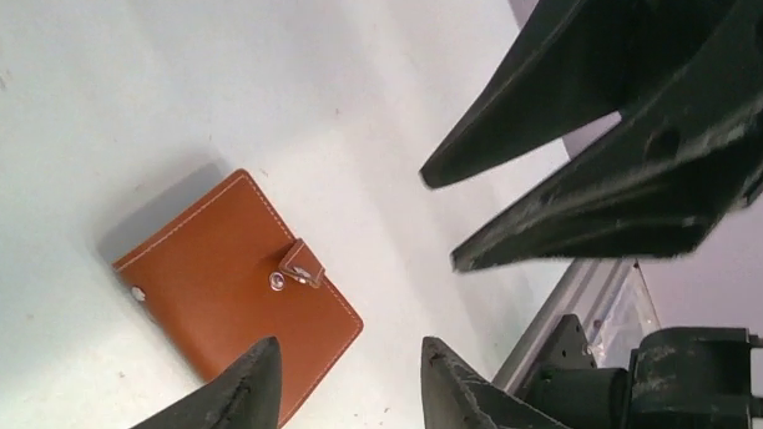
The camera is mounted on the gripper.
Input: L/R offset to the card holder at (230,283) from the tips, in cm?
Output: 5.5 cm left to line up with the card holder at (230,283).
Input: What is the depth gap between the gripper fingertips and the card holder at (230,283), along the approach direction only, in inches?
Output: Around 2.9 in forward.
